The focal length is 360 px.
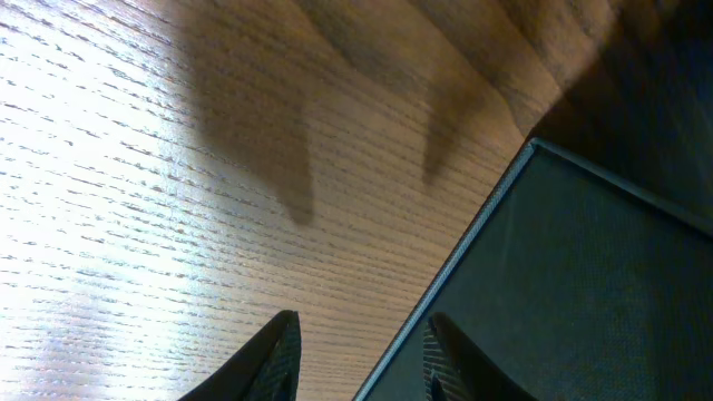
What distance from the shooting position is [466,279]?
13.8 centimetres

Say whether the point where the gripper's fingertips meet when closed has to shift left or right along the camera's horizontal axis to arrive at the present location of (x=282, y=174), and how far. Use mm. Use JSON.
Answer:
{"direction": "left", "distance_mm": 20}

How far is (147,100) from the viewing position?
0.081 m

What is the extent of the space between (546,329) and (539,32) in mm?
88

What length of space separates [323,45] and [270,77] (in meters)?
0.015

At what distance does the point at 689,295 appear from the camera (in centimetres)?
8.5

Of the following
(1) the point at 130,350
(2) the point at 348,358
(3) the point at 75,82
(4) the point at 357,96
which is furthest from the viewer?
(2) the point at 348,358

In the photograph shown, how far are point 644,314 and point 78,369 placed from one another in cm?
16.6

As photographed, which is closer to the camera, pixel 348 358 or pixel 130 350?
pixel 130 350

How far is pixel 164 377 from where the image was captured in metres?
0.128

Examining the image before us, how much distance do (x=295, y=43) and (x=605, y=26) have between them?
94 mm

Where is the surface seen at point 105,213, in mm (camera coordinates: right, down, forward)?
(-64, 3, 91)

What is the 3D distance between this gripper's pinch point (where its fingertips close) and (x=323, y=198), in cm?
3.8

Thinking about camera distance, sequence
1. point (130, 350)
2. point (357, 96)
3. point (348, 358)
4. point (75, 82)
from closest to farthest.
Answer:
point (75, 82), point (357, 96), point (130, 350), point (348, 358)

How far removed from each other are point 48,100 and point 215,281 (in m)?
0.063

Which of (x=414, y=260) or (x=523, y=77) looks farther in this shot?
(x=414, y=260)

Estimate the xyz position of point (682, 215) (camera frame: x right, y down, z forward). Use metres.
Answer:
(0.080, 0.004, 0.088)

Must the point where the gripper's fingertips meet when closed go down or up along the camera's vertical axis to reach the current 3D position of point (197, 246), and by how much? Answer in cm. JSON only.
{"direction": "up", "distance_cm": 2.0}

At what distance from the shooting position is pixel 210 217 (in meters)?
0.101

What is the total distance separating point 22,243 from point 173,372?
0.219 feet

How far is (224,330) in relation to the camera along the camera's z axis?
0.411 feet

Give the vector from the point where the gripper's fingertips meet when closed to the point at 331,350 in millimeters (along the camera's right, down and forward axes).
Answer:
(-11, 28, 55)

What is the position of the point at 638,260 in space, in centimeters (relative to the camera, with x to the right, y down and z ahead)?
(7.3, 1.6, 9.4)

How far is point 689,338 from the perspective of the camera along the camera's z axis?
8.4cm

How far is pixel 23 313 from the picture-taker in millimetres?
99

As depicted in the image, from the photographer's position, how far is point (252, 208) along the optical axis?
0.104 meters

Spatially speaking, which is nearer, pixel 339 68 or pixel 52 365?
pixel 339 68
